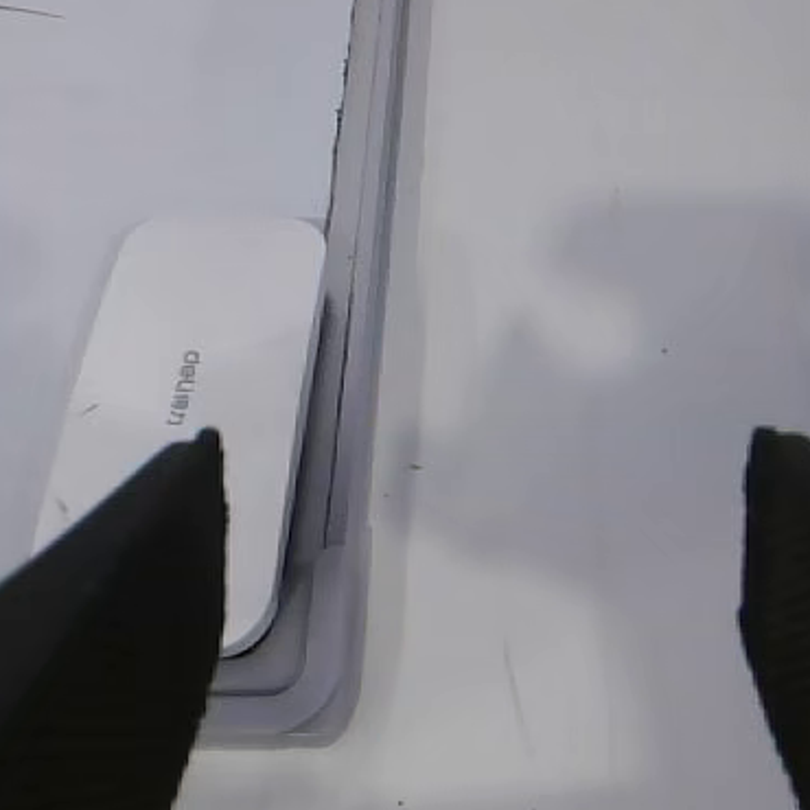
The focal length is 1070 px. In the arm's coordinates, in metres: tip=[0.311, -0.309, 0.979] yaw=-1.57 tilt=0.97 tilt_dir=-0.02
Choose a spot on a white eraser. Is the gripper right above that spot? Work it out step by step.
White eraser: at (206, 322)
Going straight down, the gripper lands at: (446, 756)
Gap right in the image ≈ -0.070 m
Gap up in the image ≈ 0.109 m
Image right, in the arm's axes = (cos(yaw), sin(yaw)) = (cos(-1.57), sin(-1.57)) = (0.001, -1.000)
Image up, in the arm's axes = (-sin(yaw), cos(yaw)) = (1.000, 0.001)
Move = gap right × image right + gap up × image up = -0.070 × (0.001, -1.000) + 0.109 × (1.000, 0.001) = (0.109, 0.070) m
New position = tip + move = (0.311, -0.309) + (0.109, 0.070) = (0.420, -0.239) m
Distance to move = √(0.109² + 0.070²) = 0.130 m
Lined up (within 0.02 m)? 0.130 ≥ 0.02, so no
